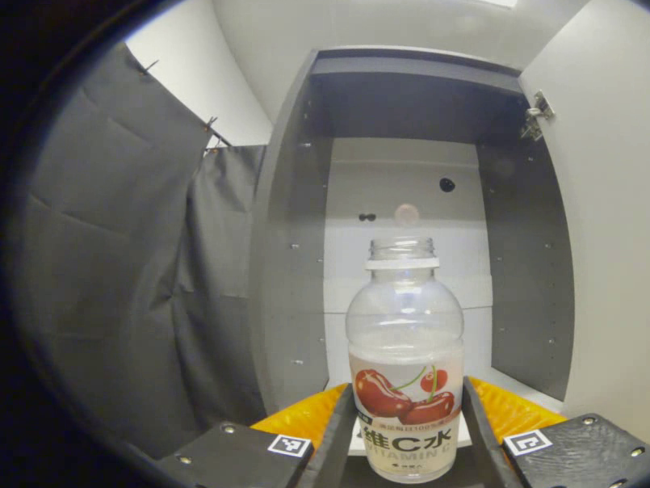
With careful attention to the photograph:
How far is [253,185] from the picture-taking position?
1.256 m

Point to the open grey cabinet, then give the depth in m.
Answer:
[287, 275], 0.331 m

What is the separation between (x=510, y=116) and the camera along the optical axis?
347mm

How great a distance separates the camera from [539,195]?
0.963 ft

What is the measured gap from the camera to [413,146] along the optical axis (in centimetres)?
58.7

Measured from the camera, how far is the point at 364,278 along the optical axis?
540 millimetres

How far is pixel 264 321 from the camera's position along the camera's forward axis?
0.811ft

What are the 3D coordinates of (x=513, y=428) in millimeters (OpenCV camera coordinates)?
(68, 88, 57)

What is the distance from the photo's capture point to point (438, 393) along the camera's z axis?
9.5cm

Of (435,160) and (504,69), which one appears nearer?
(504,69)

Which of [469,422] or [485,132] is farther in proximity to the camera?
[485,132]

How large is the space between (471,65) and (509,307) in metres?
0.530

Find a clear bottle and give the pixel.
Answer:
(407, 372)

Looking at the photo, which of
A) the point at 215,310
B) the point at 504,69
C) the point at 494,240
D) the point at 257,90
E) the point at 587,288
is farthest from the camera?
the point at 257,90

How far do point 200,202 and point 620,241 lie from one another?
4.584ft

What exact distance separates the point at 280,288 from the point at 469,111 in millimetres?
496

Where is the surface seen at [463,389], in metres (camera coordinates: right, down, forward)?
(0.070, 0.093, 0.107)

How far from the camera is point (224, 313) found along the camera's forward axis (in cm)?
99.2

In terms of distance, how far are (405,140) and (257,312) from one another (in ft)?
1.882
